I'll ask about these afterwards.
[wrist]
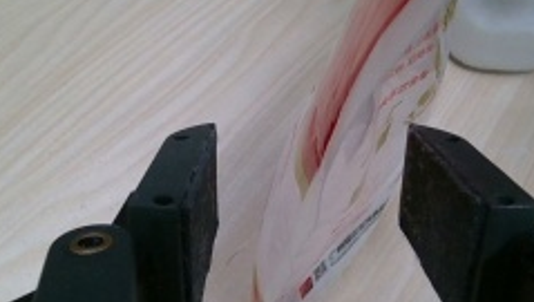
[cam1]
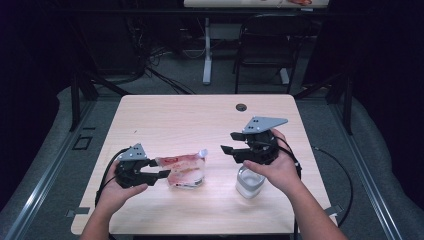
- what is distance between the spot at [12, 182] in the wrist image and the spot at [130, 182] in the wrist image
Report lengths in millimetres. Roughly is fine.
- Roughly 57 mm in a straight line.
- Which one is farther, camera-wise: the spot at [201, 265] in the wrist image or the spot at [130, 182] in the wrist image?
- The spot at [130, 182] in the wrist image is farther.
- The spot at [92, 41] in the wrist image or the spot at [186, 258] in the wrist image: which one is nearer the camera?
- Closer: the spot at [186, 258] in the wrist image
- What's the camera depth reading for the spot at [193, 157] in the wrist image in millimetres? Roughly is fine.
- It's 97 mm away.
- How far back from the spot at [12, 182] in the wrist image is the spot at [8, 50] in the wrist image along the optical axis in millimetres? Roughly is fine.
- Looks like 49 mm.
